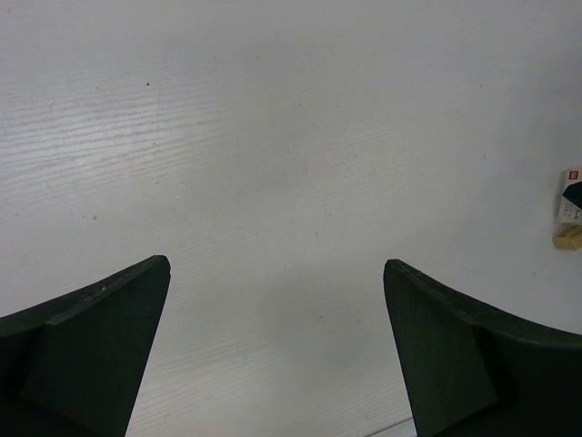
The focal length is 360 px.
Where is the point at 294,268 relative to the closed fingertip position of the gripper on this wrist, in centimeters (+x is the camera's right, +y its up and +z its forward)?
(1.1, -2.1, 15.5)

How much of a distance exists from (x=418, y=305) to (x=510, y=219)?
0.978ft

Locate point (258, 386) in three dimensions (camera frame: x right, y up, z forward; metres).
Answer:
(-0.024, -0.138, 0.301)

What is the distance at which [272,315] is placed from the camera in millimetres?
302

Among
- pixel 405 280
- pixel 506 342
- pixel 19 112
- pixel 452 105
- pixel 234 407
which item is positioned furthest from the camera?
pixel 452 105

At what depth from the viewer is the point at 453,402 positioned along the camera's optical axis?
8.7 cm

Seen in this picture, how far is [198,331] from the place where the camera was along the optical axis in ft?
0.950

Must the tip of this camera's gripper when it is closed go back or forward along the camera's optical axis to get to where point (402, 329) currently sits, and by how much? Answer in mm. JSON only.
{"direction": "back", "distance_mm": 24}

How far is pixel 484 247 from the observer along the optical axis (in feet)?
1.122

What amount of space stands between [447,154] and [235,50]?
211mm

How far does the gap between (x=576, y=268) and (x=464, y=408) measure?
15.14 inches

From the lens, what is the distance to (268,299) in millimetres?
301

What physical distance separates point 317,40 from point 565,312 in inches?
14.46

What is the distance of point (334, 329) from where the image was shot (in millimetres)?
314

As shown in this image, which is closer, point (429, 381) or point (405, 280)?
point (429, 381)

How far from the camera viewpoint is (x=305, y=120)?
0.988 ft

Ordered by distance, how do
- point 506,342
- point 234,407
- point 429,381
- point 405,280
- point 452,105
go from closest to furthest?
point 506,342, point 429,381, point 405,280, point 234,407, point 452,105

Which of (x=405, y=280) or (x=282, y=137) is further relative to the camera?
(x=282, y=137)

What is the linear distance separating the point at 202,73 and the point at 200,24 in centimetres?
3.9

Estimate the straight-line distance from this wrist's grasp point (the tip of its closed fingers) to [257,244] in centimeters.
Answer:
14.9

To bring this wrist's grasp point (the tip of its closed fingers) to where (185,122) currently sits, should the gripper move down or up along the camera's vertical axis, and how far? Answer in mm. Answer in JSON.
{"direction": "up", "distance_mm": 98}

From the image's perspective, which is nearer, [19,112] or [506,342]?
[506,342]

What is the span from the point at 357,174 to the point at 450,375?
0.784 feet

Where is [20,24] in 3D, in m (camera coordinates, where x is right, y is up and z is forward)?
(-0.194, 0.145, 0.256)

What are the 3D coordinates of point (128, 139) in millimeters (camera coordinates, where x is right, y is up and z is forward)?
(-123, 65, 274)

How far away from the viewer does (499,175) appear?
1.124 feet

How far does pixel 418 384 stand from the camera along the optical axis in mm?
110
